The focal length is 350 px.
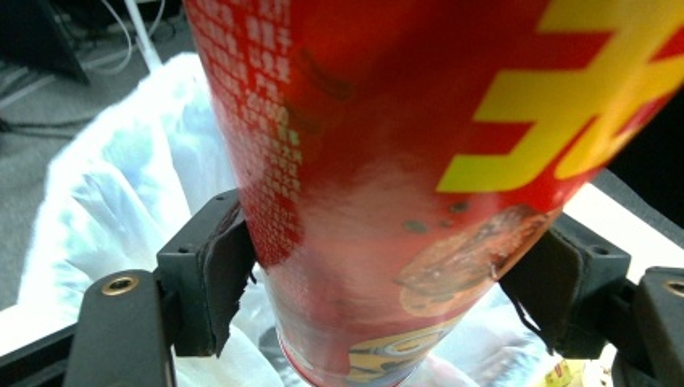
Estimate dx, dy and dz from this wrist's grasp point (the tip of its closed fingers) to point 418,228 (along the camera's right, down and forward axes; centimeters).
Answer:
(0.2, -0.2, -6.2)

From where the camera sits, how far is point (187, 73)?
0.21m

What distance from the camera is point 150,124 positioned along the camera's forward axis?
19.0 cm

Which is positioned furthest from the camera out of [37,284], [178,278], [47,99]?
[47,99]

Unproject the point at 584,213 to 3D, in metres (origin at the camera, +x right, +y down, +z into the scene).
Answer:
(0.365, 0.030, 0.522)

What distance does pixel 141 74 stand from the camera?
1.60 m

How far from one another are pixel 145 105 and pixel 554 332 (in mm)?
209

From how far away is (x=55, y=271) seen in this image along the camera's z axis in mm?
132

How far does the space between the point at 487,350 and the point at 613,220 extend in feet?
1.01

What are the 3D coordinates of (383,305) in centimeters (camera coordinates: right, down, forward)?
(0.8, 2.2, 6.8)

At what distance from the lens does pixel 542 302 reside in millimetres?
81

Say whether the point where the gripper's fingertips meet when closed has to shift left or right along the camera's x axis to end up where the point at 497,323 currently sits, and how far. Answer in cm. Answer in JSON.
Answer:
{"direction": "right", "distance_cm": 17.0}

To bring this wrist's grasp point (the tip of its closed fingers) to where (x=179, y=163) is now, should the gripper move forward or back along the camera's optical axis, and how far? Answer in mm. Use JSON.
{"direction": "forward", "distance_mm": 101}

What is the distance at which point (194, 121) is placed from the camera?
0.22m

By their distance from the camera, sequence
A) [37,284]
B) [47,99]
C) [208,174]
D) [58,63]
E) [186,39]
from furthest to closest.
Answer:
1. [186,39]
2. [47,99]
3. [58,63]
4. [208,174]
5. [37,284]

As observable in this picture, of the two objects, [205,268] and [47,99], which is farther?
[47,99]

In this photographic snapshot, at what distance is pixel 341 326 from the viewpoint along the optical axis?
76 mm

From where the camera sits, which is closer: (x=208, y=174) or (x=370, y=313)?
(x=370, y=313)

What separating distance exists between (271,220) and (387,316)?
0.03m

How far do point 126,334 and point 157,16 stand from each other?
2.03 m

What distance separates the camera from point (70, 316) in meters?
0.13

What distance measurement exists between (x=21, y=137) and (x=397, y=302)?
5.809 ft

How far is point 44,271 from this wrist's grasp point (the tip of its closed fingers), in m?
0.13

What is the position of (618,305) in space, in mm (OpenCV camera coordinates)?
(54, 22, 68)

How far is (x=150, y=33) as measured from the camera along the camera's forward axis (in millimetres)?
1678

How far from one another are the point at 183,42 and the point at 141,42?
7.54 inches

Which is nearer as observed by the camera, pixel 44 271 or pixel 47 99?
pixel 44 271
